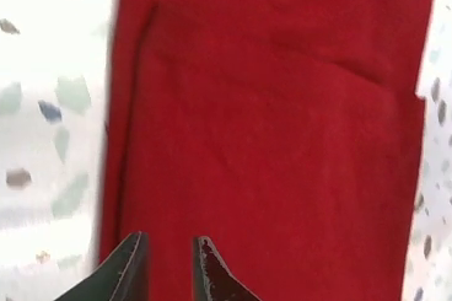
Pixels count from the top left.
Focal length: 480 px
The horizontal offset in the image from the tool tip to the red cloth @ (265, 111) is 5cm to the right.
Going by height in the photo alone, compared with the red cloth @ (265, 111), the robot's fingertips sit lower.
